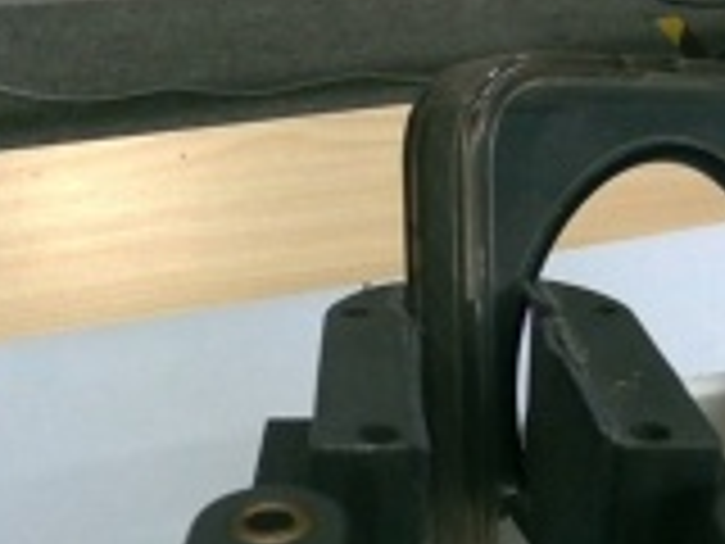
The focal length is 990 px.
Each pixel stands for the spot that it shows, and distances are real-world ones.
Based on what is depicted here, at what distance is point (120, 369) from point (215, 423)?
0.031 m

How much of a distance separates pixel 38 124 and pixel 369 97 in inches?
17.96

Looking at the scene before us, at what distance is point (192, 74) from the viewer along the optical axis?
142.4cm

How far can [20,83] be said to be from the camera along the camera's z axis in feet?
4.515

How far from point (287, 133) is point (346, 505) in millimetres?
289

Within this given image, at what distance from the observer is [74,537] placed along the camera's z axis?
8.69 inches

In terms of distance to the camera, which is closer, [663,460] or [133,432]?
[663,460]

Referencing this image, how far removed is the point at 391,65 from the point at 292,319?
1.262m

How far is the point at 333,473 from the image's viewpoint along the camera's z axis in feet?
0.257

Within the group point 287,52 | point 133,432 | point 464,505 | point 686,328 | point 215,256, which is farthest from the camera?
point 287,52

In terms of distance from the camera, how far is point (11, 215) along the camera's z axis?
0.315 m

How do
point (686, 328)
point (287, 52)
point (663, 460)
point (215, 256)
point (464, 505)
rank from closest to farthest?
point (663, 460), point (464, 505), point (686, 328), point (215, 256), point (287, 52)

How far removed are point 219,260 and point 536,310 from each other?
0.215 metres

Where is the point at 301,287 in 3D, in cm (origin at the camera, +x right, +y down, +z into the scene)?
(-1.9, 0.5, 30.7)

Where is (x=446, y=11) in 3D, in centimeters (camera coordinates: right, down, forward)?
(13.6, -41.9, 159.6)

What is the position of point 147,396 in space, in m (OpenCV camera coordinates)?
(-0.054, 0.031, 0.248)

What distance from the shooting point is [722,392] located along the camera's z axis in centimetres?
12.6

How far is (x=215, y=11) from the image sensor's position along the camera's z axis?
153.1 centimetres

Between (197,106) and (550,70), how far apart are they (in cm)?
130.6

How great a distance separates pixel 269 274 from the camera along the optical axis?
1.017 feet

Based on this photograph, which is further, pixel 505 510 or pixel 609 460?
pixel 505 510

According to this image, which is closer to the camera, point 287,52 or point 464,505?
point 464,505

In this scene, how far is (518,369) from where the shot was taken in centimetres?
11.2
